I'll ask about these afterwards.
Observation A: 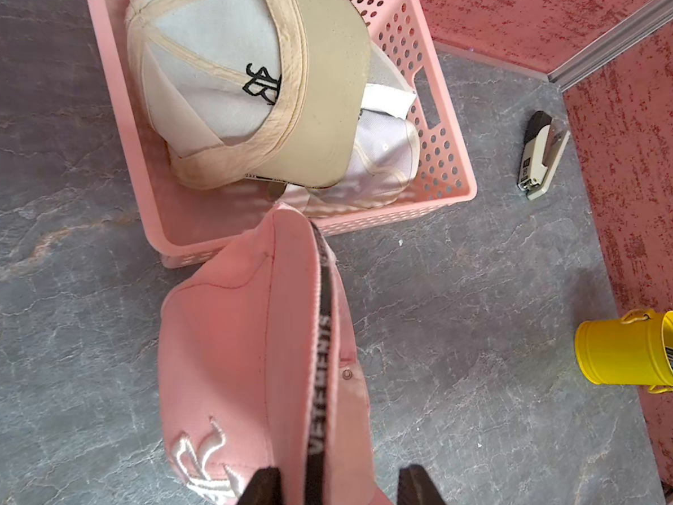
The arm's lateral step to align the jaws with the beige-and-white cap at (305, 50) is 0.033 meters to the left.
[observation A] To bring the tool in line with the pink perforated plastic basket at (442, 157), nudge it right.
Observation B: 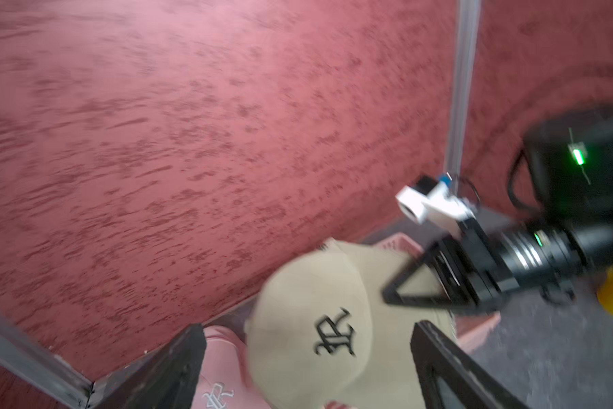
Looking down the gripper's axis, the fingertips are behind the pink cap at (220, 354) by 0.203 meters.
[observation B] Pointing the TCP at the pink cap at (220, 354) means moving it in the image down.
